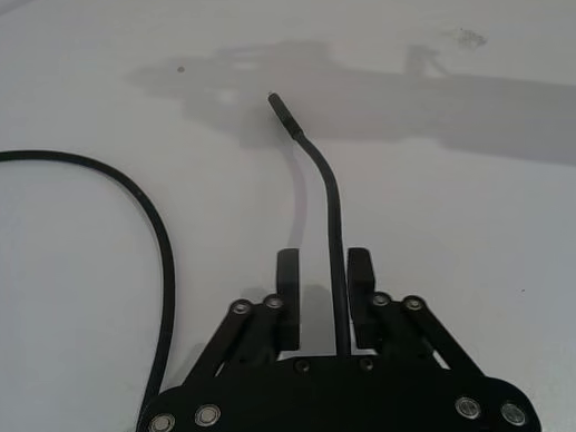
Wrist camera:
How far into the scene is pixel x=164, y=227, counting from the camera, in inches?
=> 8.9 in
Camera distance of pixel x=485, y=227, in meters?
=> 0.198 m
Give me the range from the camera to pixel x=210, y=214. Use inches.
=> 8.9 in
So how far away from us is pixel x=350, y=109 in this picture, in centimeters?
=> 25.3 cm
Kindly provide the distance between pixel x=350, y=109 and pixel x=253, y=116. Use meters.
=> 0.057 m
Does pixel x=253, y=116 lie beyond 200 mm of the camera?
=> yes
